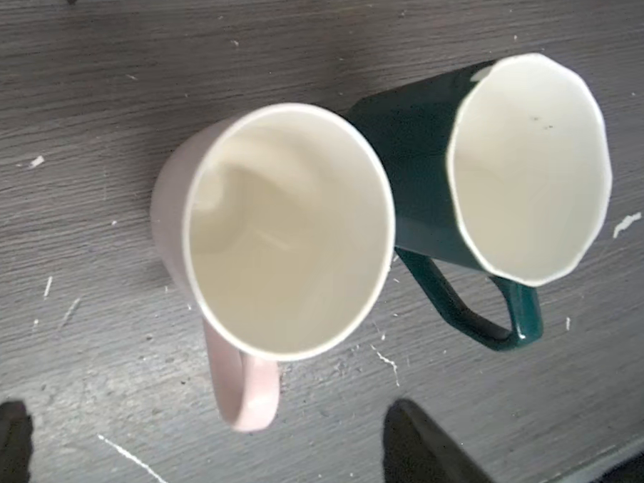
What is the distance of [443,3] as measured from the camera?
0.322m

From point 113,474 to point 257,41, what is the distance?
0.750 ft

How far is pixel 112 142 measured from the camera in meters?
0.221

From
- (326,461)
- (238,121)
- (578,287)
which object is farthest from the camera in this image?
(578,287)

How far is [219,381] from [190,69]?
146 millimetres

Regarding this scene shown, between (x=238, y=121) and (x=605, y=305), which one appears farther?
(x=605, y=305)

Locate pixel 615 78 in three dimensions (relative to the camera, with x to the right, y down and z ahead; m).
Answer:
(0.215, -0.120, 0.415)

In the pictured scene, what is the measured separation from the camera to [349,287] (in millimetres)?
192

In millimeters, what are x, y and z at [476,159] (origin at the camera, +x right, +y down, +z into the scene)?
(75, -42, 270)

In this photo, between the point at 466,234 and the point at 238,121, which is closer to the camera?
the point at 238,121

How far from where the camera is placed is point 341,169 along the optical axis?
19.1 cm

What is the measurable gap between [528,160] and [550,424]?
23.2 centimetres

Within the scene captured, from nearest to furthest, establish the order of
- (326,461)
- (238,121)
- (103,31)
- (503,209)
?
(238,121) → (103,31) → (503,209) → (326,461)

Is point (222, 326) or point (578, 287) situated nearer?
point (222, 326)

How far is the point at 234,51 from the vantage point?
25.0 centimetres

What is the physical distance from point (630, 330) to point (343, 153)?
0.354 metres

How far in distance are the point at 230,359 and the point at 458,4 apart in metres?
0.267

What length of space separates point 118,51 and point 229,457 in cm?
21.5

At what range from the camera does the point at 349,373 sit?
31.7 centimetres

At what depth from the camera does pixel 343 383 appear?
1.035ft

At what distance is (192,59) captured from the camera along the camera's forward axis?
9.36 inches

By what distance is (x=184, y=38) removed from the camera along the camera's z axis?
0.767ft

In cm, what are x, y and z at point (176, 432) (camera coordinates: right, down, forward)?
(-7.9, 9.4, 26.2)
